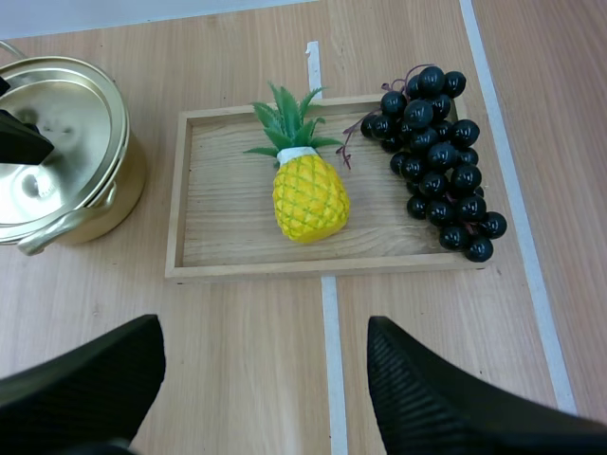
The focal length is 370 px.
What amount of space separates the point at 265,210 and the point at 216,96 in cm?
14.6

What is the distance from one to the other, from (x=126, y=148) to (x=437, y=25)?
32.9 centimetres

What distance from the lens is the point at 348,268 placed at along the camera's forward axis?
287 millimetres

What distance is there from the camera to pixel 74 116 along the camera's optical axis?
0.298m

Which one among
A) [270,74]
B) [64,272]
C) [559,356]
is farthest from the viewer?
[270,74]

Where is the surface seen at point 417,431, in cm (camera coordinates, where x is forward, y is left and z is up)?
(7.6, -2.3, -4.2)

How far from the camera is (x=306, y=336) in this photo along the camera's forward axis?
29.8 centimetres

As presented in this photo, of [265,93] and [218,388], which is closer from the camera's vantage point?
[218,388]

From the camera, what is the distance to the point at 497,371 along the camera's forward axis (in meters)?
0.275

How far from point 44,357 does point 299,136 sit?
0.288 metres

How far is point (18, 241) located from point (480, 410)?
0.318m

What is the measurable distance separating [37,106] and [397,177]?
1.020ft

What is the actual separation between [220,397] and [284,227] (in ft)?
0.475

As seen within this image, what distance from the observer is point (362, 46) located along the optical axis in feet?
1.248

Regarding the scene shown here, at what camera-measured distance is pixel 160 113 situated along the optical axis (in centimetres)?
38.1

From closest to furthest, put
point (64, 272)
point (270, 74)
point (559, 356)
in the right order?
point (559, 356)
point (64, 272)
point (270, 74)

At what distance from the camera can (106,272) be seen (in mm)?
333

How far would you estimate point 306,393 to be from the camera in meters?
0.284

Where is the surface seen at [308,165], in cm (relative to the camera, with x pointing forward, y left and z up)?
(27.3, -0.2, 4.9)

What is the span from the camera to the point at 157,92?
390mm

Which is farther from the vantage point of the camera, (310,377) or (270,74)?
(270,74)

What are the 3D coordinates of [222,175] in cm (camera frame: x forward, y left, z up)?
(34.1, 7.7, 5.1)

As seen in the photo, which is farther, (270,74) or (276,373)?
(270,74)
